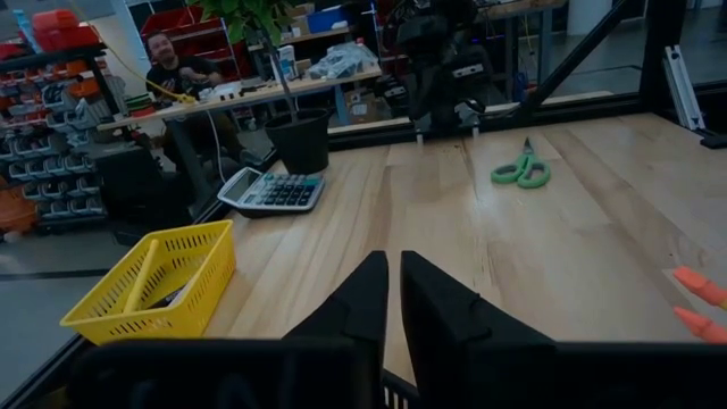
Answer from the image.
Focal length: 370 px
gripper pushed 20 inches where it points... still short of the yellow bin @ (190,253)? No.
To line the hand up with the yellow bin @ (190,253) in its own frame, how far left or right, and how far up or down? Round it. 23 centimeters left, 15 centimeters down.
